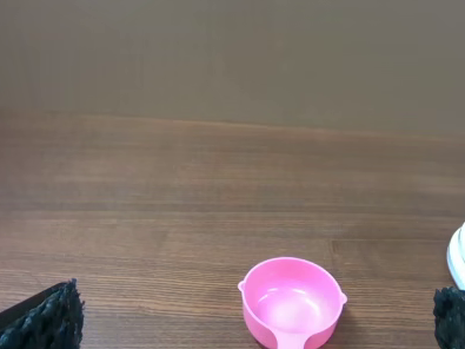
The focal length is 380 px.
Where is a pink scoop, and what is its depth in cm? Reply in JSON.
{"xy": [294, 298], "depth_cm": 30.7}
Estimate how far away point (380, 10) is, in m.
0.535
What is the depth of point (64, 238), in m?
0.357
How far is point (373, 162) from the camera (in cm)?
53.2
